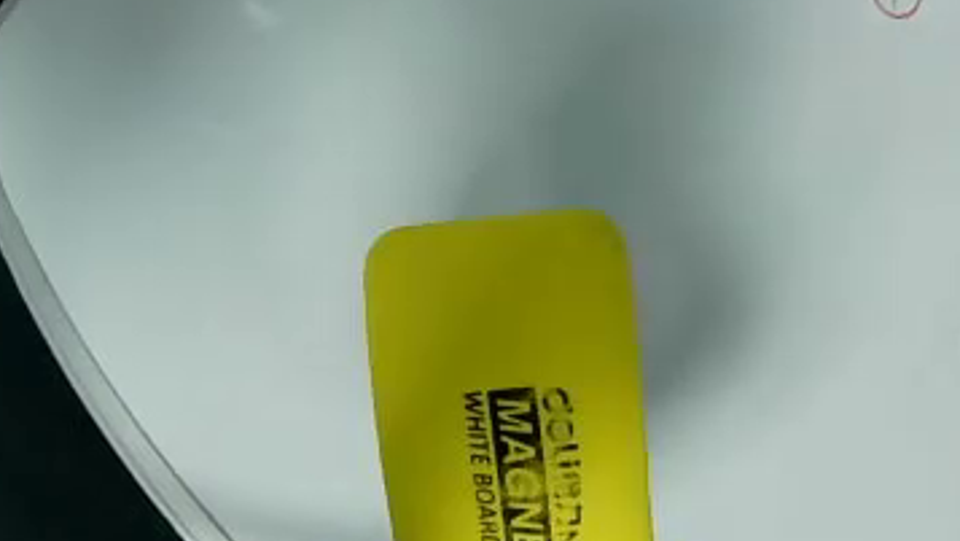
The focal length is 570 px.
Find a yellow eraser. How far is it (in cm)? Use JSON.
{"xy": [504, 321], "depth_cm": 9.8}
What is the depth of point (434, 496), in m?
0.093
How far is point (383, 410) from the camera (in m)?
0.095
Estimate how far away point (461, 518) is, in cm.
9.2
